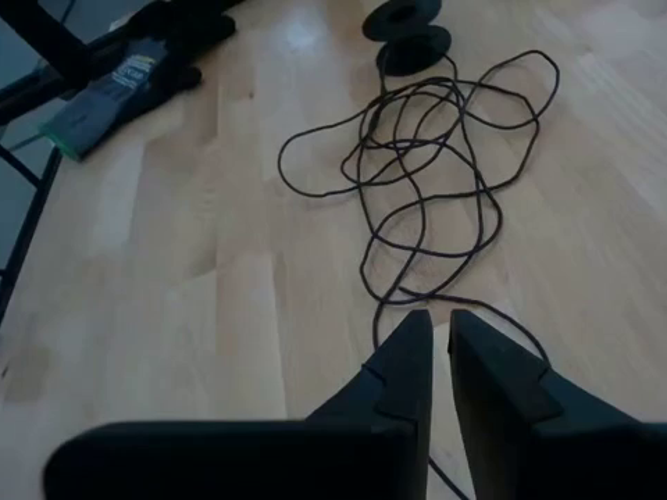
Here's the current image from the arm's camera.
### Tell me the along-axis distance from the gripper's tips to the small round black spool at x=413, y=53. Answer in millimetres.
312 mm

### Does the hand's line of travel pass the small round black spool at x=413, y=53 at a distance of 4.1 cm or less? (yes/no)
no

